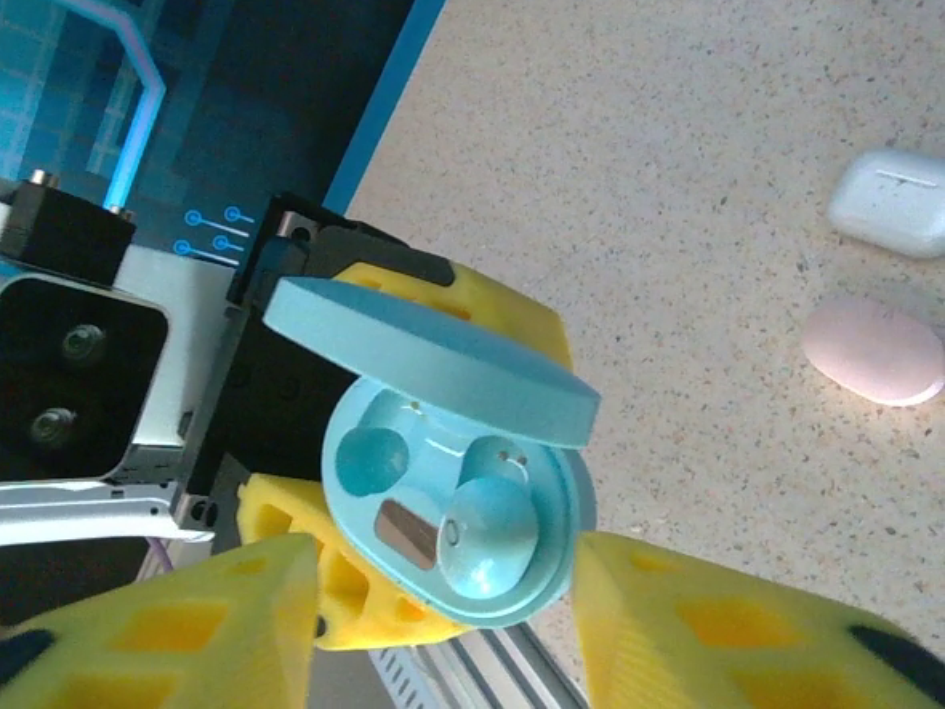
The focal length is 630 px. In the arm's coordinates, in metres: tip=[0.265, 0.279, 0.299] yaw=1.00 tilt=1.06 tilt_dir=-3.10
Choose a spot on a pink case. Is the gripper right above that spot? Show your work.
Pink case: pixel (876, 349)
Spot straight below the gripper: (502, 562)
Offset right in the picture ≈ 0.015 m
Offset up in the picture ≈ 0.087 m
Picture right, in the arm's axes = (cos(yaw), sin(yaw)) = (cos(1.00), sin(1.00)) = (0.540, 0.841)
Picture up, in the arm's axes = (-sin(yaw), cos(yaw)) = (-0.841, 0.540)
Move = offset right * picture right + offset up * picture up = 0.015 * (0.540, 0.841) + 0.087 * (-0.841, 0.540) = (-0.065, 0.060) m
New position = tip + move = (0.265, 0.279) + (-0.065, 0.060) = (0.200, 0.339) m
Distance to move = sqrt((-0.065)^2 + 0.060^2) = 0.088 m
Lined up (within 0.02 m)? 0.088 >= 0.02, so no
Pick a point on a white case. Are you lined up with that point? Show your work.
White case: pixel (892, 200)
Spot straight below the gripper: (502, 562)
Offset right in the picture ≈ 0.035 m
Offset up in the picture ≈ 0.156 m
Picture right, in the arm's axes = (cos(yaw), sin(yaw)) = (cos(1.00), sin(1.00)) = (0.540, 0.841)
Picture up, in the arm's axes = (-sin(yaw), cos(yaw)) = (-0.841, 0.540)
Move = offset right * picture right + offset up * picture up = 0.035 * (0.540, 0.841) + 0.156 * (-0.841, 0.540) = (-0.112, 0.114) m
New position = tip + move = (0.265, 0.279) + (-0.112, 0.114) = (0.153, 0.393) m
Distance to move = sqrt((-0.112)^2 + 0.114^2) = 0.160 m
Lined up (within 0.02 m)? 0.160 >= 0.02, so no
